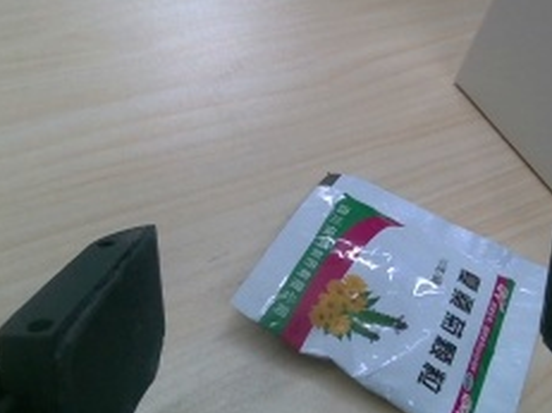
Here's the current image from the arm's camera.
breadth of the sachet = 0.086 meters
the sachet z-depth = 0.154 meters
